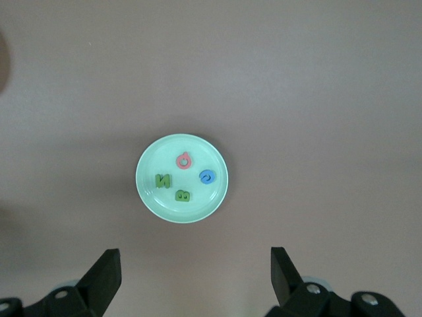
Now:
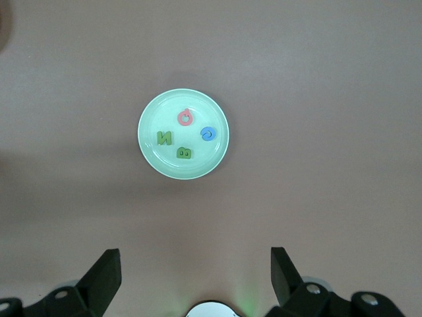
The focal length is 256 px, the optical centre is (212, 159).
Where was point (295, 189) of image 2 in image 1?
[296, 230]
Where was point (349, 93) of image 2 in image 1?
[349, 136]
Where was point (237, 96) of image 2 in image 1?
[236, 139]
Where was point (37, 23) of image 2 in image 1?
[36, 68]
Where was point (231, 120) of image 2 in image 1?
[231, 163]
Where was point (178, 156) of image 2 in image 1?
[177, 199]
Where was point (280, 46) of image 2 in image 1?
[279, 90]
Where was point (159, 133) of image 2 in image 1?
[157, 175]
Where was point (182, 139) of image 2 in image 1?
[180, 181]
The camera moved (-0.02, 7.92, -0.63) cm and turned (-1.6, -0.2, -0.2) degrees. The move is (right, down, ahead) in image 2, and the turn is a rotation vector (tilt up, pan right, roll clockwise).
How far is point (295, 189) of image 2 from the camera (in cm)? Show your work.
In image 1: (296, 230)
Lens distortion: small
Without the rotation = (296, 230) rotated by (1.6, 0.2, 0.2) degrees = (296, 223)
Parallax in y = 223 - 189 = 34 px
Pixels from centre = 223 - 159 = 64 px
Depth = (focal length * move down - pixels from centre * move ahead) / parallax = (256 * 7.92 - 64 * (-0.63)) / 34 = (2027.52 - (-40.32)) / 34 = 2067.84 / 34 = 60.8 cm
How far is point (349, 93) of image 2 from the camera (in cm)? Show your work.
In image 1: (349, 136)
Lens distortion: small
Without the rotation = (349, 136) rotated by (1.6, 0.2, 0.2) degrees = (351, 129)
Parallax in y = 129 - 93 = 36 px
Pixels from centre = 129 - 159 = -30 px
Depth = (focal length * move down - pixels from centre * move ahead) / parallax = (256 * 7.92 - (-30) * (-0.63)) / 36 = (2027.52 - 18.9) / 36 = 2008.62 / 36 = 55.8 cm
